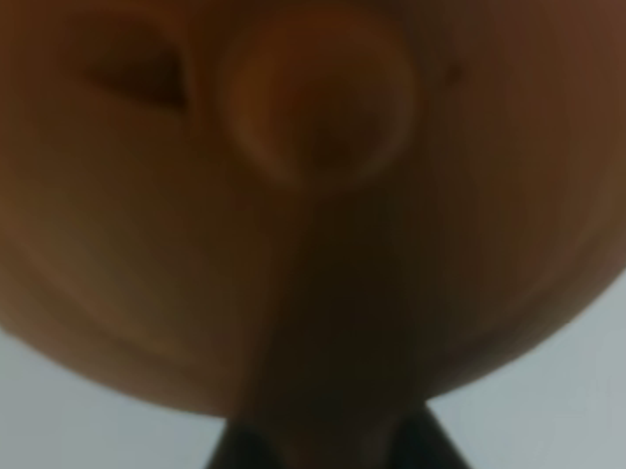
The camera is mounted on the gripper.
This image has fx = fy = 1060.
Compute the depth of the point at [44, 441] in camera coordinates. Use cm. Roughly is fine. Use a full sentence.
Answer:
The point at [44, 441] appears at a camera distance of 41cm.
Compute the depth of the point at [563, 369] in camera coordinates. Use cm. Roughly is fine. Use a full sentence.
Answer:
The point at [563, 369] appears at a camera distance of 44cm.
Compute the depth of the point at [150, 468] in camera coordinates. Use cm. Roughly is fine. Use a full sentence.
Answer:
The point at [150, 468] appears at a camera distance of 40cm.
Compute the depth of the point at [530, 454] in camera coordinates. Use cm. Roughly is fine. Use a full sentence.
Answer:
The point at [530, 454] appears at a camera distance of 44cm.
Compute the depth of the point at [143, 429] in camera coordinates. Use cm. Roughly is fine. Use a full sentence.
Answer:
The point at [143, 429] appears at a camera distance of 40cm.
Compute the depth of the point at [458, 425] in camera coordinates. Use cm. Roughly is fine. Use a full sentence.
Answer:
The point at [458, 425] appears at a camera distance of 45cm.
